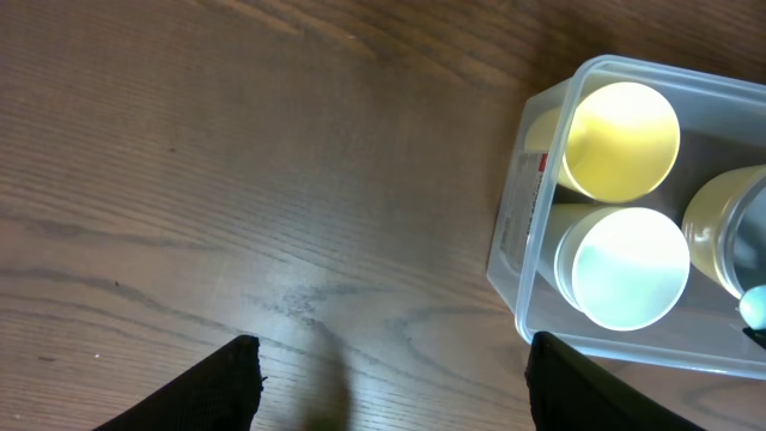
The container at column 695, row 340 is at a depth of 14.7 inches.
The lateral shift required before the jaws line up with the container at column 695, row 340 is 11.8 inches right.
The separation between the fingertips and the yellow cup at column 624, row 141 measures 10.6 inches.
